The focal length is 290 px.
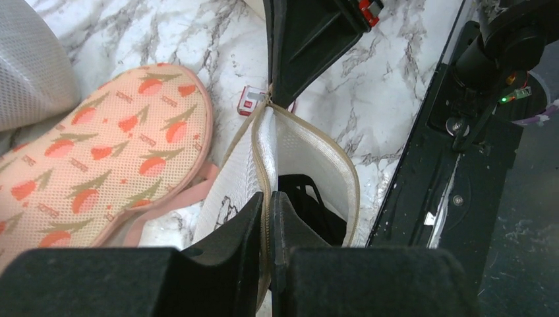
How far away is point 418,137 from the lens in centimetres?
37.3

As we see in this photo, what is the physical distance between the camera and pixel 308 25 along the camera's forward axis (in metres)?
0.20

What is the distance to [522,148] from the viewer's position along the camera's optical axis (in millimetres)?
363

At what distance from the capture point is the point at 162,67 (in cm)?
35.4

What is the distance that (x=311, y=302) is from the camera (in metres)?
0.03

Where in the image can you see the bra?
(315, 210)

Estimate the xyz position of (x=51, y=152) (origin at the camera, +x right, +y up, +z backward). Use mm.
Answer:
(-251, 10, -308)

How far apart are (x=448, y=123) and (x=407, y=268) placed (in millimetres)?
399

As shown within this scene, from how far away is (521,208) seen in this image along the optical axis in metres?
0.34

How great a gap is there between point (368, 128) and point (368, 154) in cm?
3.8

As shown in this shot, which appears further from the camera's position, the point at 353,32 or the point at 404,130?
the point at 404,130

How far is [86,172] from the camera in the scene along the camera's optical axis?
305 millimetres

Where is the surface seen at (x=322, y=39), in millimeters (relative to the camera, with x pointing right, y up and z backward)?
(29, 89, -207)

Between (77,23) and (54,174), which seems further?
(77,23)

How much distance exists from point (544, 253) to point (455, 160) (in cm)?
13.6

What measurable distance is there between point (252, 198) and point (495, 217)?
338 millimetres

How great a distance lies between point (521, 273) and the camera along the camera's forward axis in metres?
0.31

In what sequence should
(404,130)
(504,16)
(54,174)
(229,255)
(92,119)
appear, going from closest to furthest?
(229,255) < (504,16) < (54,174) < (92,119) < (404,130)
